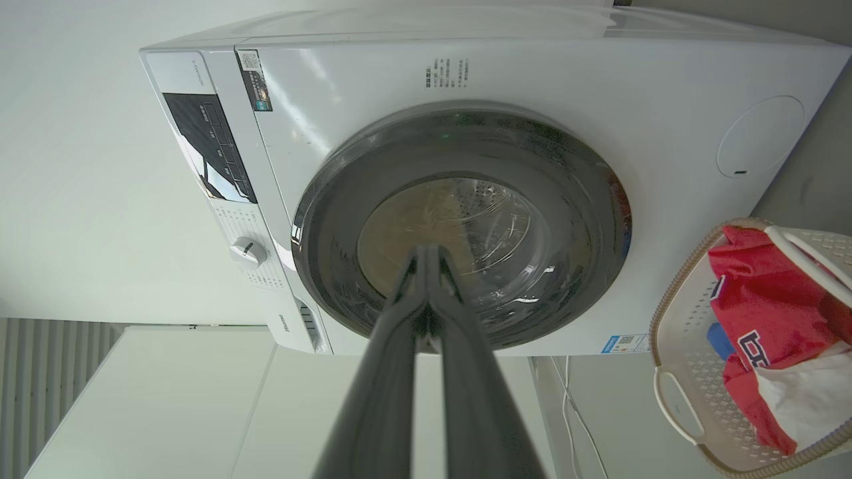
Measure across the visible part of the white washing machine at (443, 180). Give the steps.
Real span ≈ 82.0 cm
Edges: (198, 180), (771, 180)
Span in the image = 771 - 198 = 573 px
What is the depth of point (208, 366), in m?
1.293
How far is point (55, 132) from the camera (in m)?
0.974
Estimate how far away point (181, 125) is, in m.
0.415
